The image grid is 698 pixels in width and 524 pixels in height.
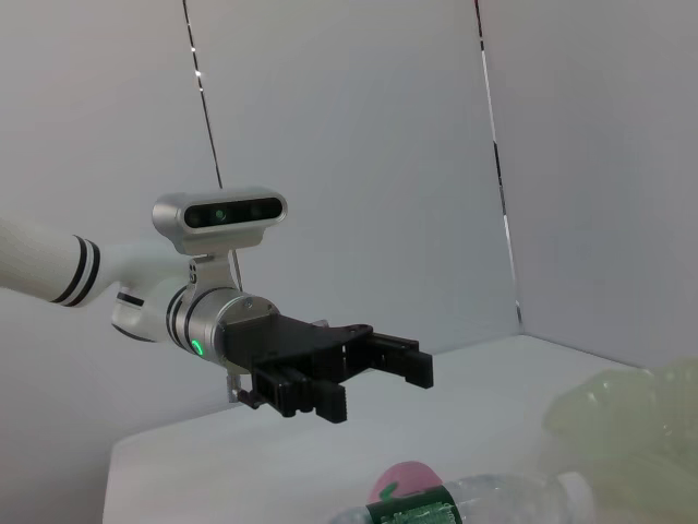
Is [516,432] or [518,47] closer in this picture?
[516,432]

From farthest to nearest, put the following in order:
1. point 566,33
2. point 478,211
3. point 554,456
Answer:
point 478,211 → point 566,33 → point 554,456

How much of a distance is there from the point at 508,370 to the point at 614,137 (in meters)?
0.311

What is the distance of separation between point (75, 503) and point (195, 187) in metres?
0.437

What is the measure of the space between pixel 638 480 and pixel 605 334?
1.281ft

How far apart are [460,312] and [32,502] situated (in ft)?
2.054

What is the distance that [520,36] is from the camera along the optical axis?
2.821ft

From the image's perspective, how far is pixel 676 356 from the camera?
716 mm

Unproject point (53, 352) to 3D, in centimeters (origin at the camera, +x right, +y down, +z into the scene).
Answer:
(-37.9, 11.1, 83.5)

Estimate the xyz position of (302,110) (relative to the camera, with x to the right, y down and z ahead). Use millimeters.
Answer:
(-72, -205, 888)

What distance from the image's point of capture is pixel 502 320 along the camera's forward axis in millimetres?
1000

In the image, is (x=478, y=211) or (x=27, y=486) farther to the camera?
(x=478, y=211)

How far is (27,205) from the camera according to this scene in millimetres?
810

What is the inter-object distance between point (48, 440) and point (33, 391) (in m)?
0.066

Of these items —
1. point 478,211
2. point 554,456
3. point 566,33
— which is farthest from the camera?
point 478,211

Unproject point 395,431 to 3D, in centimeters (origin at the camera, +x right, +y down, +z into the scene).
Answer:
(4.1, 17.8, 70.2)

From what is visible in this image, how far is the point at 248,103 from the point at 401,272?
1.034ft

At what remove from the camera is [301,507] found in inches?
22.35

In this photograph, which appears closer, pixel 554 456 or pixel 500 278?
pixel 554 456

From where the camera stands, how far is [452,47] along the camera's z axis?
3.070ft

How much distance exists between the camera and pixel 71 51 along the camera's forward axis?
0.806 meters

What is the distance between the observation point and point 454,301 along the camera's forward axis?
0.976 metres

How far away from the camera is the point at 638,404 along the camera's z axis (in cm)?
58.8
